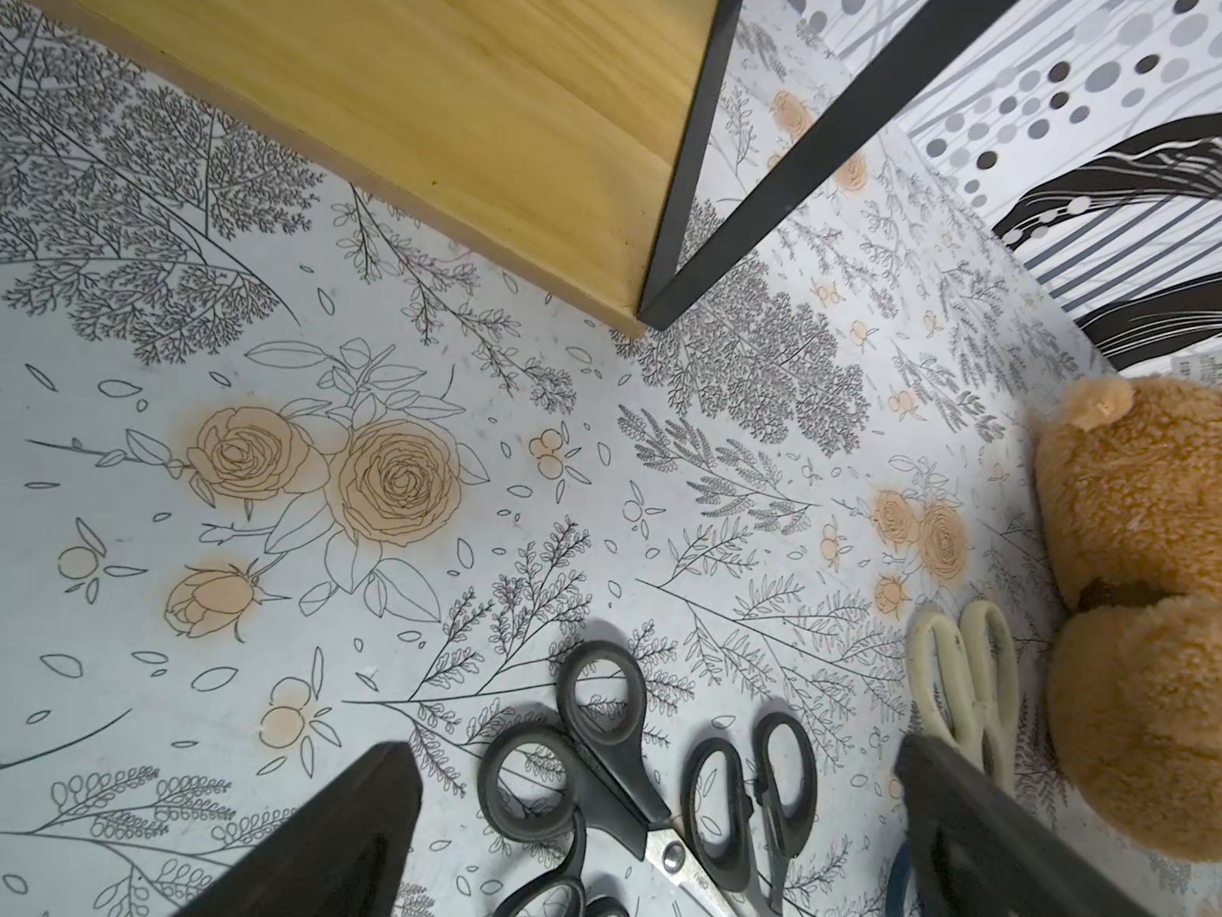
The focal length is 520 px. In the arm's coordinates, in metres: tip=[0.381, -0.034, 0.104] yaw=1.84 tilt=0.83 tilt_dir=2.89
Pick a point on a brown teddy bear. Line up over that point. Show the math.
Brown teddy bear: at (1196, 561)
Where the gripper would land: (513, 684)
Error right in the image ≈ 0.325 m
Error up in the image ≈ 0.043 m
Image right, in the arm's axes = (cos(yaw), sin(yaw)) = (cos(1.84), sin(1.84)) = (-0.266, 0.964)
Image up, in the arm's axes = (-sin(yaw), cos(yaw)) = (-0.964, -0.266)
Move = error right · image right + error up · image up = 0.325 · (-0.266, 0.964) + 0.043 · (-0.964, -0.266) = (-0.128, 0.302) m
Target = tip + move = (0.381, -0.034) + (-0.128, 0.302) = (0.253, 0.268) m
Distance to move = √((-0.128)² + 0.302²) = 0.328 m
Lined up already (within 0.02 m)? 0.328 ≥ 0.02, so no
